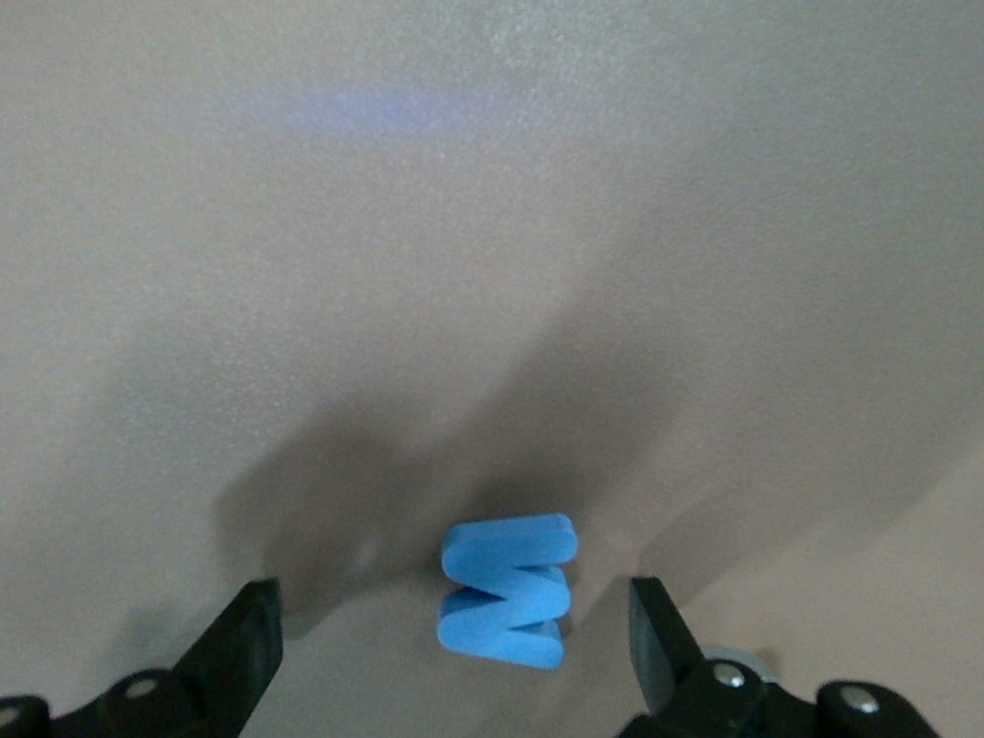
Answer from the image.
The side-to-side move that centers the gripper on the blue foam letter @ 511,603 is 1.4 cm right.
